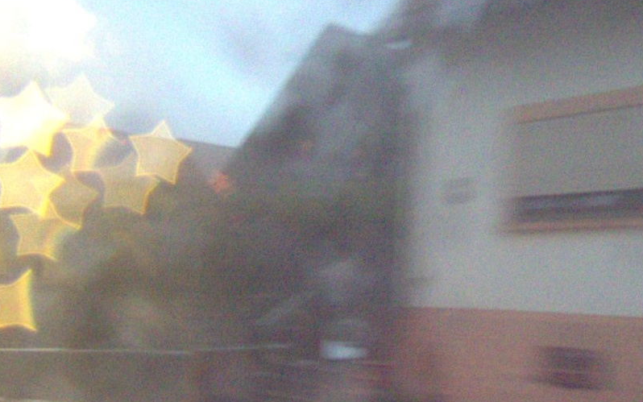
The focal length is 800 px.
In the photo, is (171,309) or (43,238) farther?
(43,238)

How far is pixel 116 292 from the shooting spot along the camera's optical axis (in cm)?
1527

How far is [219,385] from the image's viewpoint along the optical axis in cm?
1133

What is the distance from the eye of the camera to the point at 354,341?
13.4 meters

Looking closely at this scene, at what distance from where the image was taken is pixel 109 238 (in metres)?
12.8

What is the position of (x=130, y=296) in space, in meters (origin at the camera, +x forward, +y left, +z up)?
(12.83, 2.96, -1.46)

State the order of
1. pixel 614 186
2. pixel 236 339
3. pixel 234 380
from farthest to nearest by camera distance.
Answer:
1. pixel 236 339
2. pixel 234 380
3. pixel 614 186

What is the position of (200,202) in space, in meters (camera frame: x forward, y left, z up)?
(12.60, 1.82, -0.05)

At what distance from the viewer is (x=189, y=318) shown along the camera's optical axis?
1383 centimetres

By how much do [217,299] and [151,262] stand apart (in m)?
1.29

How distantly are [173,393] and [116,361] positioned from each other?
1.50 metres

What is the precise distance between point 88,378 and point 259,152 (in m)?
14.4

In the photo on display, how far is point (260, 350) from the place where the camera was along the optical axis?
12019 millimetres

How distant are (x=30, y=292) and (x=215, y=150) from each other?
3088 cm

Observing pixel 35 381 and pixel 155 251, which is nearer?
pixel 155 251

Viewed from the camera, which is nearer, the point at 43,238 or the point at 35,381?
the point at 35,381

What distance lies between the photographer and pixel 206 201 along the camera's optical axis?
42.2 feet

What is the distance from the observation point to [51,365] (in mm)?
13936

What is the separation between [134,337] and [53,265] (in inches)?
119

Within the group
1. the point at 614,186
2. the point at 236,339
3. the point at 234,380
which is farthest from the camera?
the point at 236,339

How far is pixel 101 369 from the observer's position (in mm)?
12844

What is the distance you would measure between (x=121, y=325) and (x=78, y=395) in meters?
1.98

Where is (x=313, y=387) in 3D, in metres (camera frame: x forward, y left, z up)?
(10.79, 0.11, -2.46)
